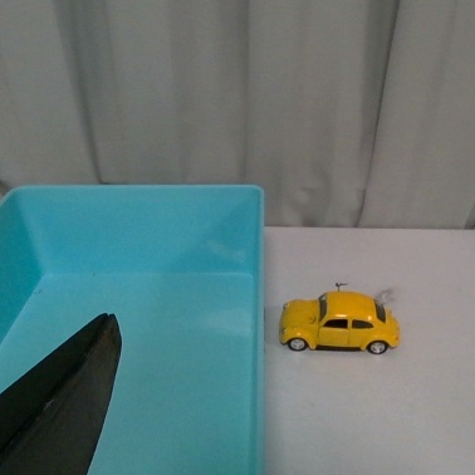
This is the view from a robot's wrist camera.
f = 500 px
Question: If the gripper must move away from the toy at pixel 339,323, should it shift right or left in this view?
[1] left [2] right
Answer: 1

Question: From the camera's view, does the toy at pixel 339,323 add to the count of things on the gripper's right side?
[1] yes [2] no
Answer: 1

